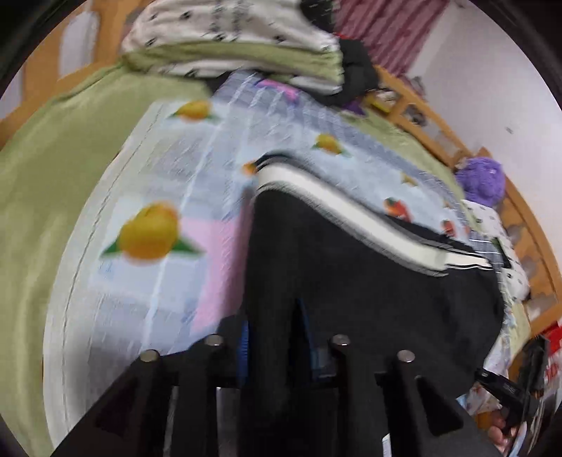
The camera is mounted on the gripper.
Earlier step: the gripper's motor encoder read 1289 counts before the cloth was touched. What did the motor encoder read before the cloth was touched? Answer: It read 1289 counts.
By what amount is the surface at x=375, y=171 deeper than the surface at x=166, y=178 in mm? Digits only. Answer: 201
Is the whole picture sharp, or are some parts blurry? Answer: Parts of it are blurry, especially toward the edges and background.
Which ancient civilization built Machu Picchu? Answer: The Inca
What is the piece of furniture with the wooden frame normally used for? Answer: Sleeping or resting
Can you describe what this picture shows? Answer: A dark cloth with a white stripe lies over a fruit-patterned cover on a wooden-framed bed, with folded fabrics at the far end and dark gripper parts at the bottom.
Compare the wooden bed rail located at x=432, y=120 with the surface at x=278, y=84: which one is closer to the camera? Answer: surface at x=278, y=84
